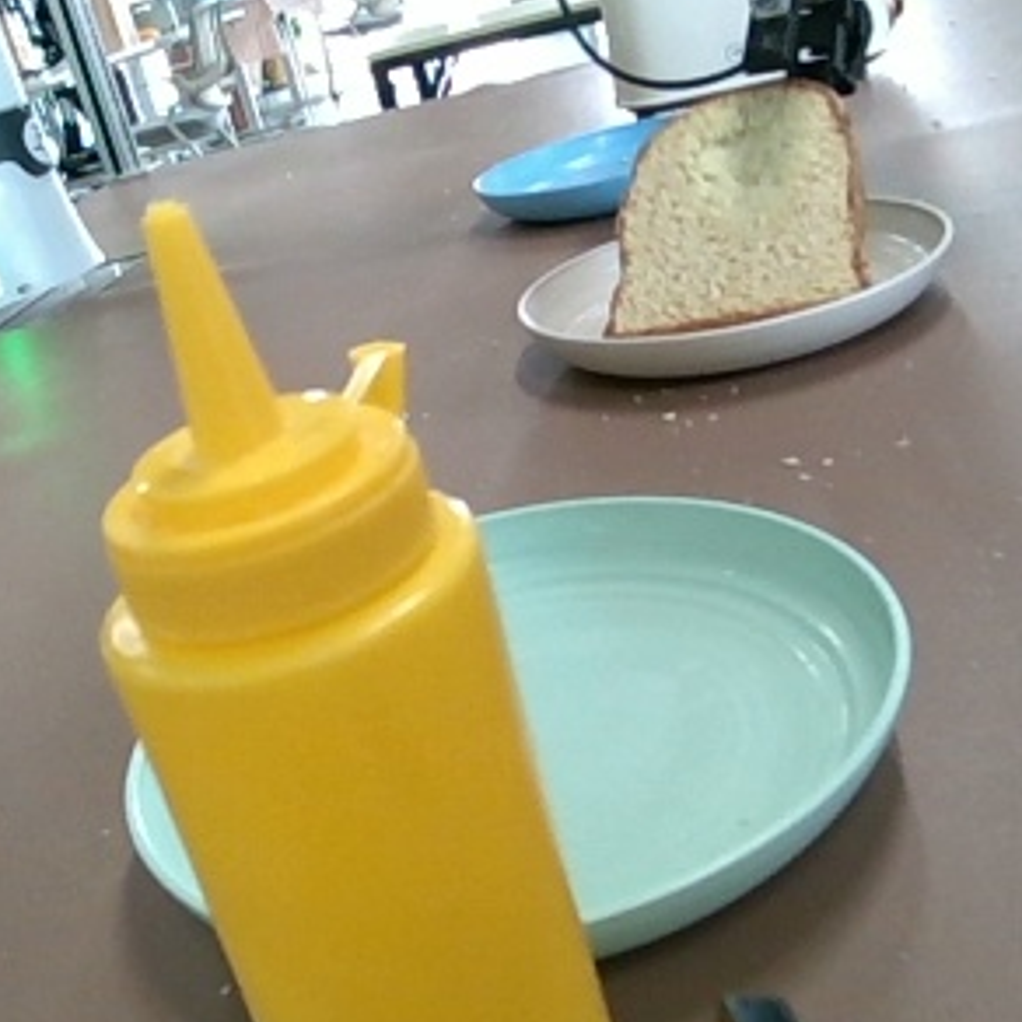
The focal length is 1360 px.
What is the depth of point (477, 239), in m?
0.916
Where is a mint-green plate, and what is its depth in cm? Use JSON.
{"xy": [712, 656], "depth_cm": 36.6}
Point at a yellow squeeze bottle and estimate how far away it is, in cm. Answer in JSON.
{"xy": [299, 638], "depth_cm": 14.4}
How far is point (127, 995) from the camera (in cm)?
31.1
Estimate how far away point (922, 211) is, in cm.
62.8
